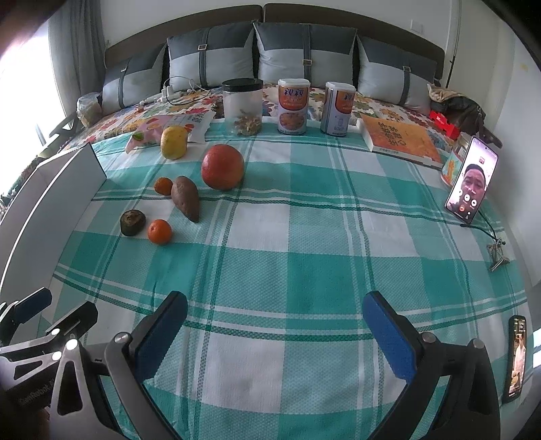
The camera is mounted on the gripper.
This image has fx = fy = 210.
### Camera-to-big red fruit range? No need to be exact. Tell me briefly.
Roughly 260 mm from the viewpoint.

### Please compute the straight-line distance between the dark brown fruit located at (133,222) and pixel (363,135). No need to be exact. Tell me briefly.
Just about 487 mm.

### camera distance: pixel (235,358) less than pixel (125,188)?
Yes

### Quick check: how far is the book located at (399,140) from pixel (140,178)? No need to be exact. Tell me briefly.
They're about 556 mm apart.

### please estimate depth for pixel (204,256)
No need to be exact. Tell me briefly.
Its depth is about 233 mm.

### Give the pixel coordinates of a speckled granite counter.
I can't find the speckled granite counter in this picture.

